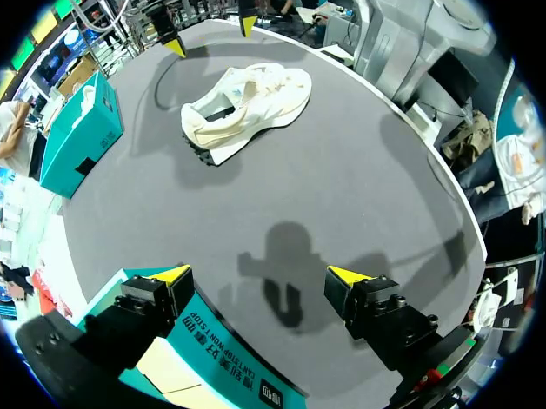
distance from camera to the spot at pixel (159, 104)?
37.5cm
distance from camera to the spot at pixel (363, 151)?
33.2cm
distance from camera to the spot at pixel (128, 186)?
31.5cm
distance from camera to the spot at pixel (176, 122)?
35.4cm
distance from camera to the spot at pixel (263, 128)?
34.3cm
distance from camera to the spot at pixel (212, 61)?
42.1cm
